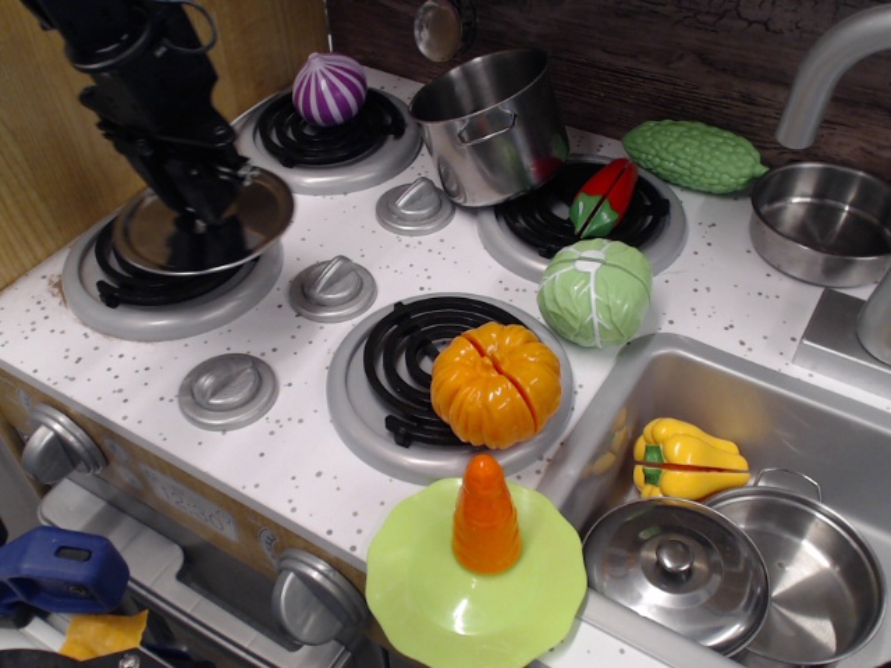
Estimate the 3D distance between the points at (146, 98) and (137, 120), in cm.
1.8
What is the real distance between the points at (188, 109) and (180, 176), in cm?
3.3
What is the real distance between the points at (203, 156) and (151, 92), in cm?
3.9
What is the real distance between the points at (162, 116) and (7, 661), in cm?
24.7
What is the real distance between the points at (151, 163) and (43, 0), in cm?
10.5
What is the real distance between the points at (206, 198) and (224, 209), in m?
0.026
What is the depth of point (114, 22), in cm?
36.0
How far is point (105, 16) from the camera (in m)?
0.357
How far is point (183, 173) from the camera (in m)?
0.415
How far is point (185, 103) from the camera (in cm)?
41.0
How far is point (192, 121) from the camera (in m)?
0.403
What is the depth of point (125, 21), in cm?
36.2
